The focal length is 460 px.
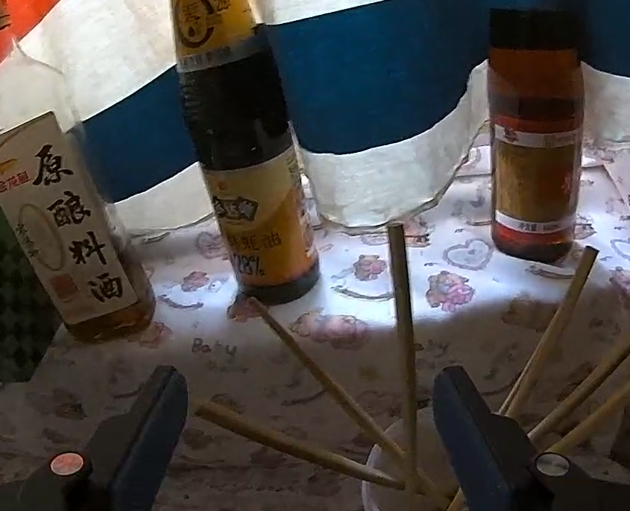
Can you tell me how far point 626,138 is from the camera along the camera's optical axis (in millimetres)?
225

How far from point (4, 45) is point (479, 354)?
1.155 ft

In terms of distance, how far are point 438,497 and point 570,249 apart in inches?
7.41

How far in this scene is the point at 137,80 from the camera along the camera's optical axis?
0.249 metres

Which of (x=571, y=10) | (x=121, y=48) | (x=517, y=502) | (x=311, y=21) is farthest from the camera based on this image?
(x=121, y=48)

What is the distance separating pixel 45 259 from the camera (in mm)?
258

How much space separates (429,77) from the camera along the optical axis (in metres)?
0.196

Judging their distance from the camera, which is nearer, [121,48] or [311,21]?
[311,21]

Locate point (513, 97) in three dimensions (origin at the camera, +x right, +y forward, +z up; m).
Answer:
(0.117, 0.241, 0.093)

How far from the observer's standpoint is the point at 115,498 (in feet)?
0.222

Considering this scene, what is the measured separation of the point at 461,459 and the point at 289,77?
0.174 meters

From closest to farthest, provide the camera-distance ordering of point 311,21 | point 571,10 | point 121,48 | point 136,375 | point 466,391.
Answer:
point 466,391, point 311,21, point 571,10, point 121,48, point 136,375

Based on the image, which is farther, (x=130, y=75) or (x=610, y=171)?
(x=610, y=171)

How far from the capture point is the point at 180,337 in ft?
0.958

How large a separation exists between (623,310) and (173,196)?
31.6 cm

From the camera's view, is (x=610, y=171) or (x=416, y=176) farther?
(x=610, y=171)

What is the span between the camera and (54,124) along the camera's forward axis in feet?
0.724

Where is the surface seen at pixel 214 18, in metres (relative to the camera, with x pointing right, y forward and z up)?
(-0.051, 0.207, 0.120)

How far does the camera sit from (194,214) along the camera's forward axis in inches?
12.59

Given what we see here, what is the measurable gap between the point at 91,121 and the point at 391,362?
0.247 m

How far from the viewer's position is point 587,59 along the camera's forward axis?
21.6 cm

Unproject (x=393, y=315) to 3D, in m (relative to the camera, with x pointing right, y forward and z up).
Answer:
(0.048, 0.275, -0.037)

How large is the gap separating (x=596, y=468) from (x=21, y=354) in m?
0.451
